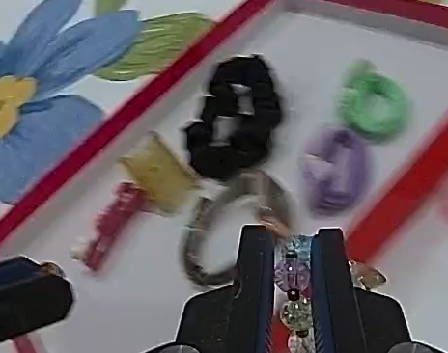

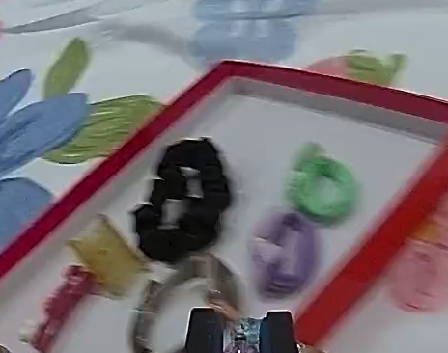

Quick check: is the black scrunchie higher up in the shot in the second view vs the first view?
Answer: No
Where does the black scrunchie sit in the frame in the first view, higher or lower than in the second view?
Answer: Higher
